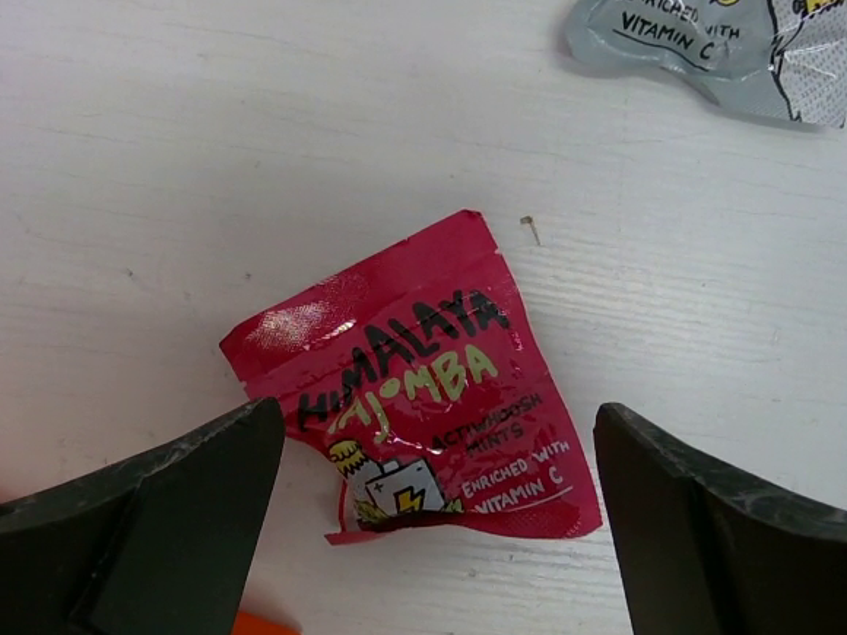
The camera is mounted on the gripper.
The bag at pixel (x=403, y=367) width? I need it in cm. About 6.9 cm.
